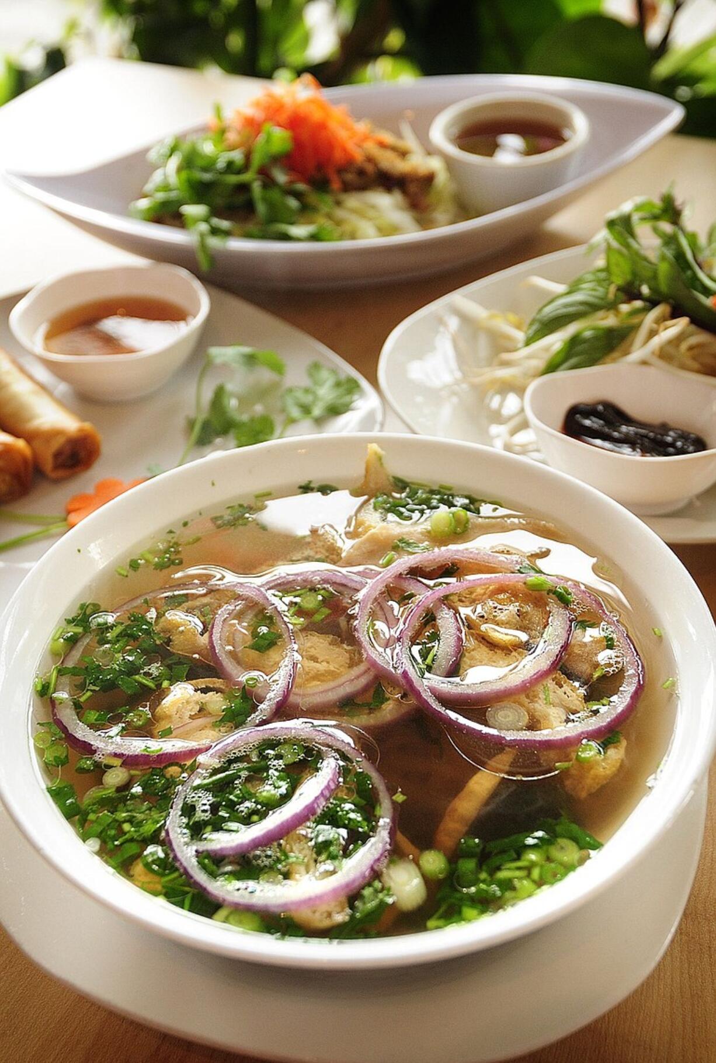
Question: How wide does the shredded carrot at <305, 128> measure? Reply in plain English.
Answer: Approximately 6.1 centimeters.

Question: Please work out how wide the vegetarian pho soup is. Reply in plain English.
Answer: Around 17.8 centimeters, I'd say.

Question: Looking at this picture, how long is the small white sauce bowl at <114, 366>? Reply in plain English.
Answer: It measures roughly 8.2 centimeters.

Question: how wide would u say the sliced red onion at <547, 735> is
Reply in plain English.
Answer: 6.4 centimeters, roughly.

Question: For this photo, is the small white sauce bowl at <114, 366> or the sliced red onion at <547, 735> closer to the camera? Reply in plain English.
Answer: Pretty sure it's the sliced red onion.

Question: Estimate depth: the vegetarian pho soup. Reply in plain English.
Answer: Maybe 40.9 centimeters.

